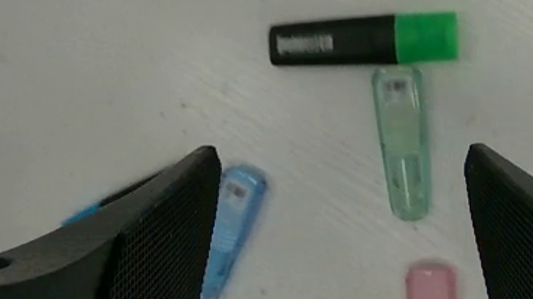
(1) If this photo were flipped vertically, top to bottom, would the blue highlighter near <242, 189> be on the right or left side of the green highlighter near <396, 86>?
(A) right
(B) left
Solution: (B)
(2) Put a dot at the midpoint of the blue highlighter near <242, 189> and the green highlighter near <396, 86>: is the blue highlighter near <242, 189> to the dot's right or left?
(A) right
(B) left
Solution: (B)
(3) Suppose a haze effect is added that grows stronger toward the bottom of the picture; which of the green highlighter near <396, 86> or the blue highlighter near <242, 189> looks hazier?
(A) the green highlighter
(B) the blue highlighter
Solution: (B)
